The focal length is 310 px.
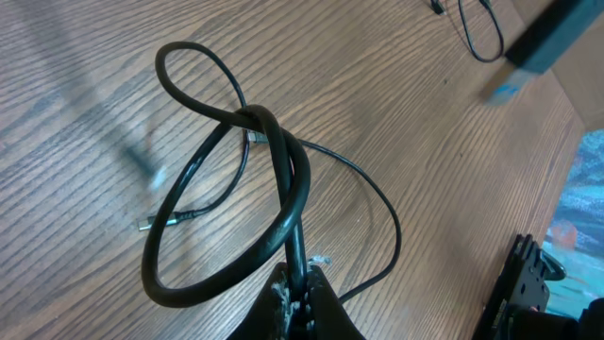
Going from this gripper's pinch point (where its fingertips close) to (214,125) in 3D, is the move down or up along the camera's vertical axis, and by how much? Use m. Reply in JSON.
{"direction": "up", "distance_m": 0.076}

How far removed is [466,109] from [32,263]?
21.56 inches

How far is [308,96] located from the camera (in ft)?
1.128

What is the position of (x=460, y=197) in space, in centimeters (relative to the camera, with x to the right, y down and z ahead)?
(22.3, 3.9, 43.4)

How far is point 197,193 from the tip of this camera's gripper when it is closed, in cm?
19.6

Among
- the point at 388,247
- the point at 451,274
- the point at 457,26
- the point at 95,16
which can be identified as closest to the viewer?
the point at 95,16

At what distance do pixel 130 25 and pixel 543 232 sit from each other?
663mm

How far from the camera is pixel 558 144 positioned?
0.612 metres

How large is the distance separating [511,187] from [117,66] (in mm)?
568

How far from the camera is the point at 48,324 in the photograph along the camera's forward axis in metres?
0.206

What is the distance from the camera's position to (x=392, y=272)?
35.2 centimetres

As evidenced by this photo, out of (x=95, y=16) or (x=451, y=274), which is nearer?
(x=95, y=16)

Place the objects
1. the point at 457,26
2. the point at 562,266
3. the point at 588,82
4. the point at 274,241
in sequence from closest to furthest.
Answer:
1. the point at 274,241
2. the point at 562,266
3. the point at 457,26
4. the point at 588,82

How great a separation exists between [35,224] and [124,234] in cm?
5.6

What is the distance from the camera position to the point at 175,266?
0.249 m

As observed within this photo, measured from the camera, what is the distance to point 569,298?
1017mm

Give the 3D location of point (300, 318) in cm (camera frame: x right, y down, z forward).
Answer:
(-0.1, 3.9, 8.1)

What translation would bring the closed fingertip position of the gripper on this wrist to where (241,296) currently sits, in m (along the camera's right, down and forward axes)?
(-0.054, 0.077, 0.174)

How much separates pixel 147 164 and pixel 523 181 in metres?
0.574

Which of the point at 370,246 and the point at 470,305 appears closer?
the point at 370,246

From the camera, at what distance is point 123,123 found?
0.251 m

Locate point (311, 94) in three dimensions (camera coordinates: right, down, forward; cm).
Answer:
(1.0, -8.5, 34.6)

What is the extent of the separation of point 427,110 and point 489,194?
0.168m

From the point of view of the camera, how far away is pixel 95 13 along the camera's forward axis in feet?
0.845

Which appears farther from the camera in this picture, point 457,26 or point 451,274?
point 457,26

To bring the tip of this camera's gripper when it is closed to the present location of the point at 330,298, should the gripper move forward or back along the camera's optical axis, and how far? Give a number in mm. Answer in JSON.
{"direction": "back", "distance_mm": 25}

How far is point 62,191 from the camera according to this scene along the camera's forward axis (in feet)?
0.734
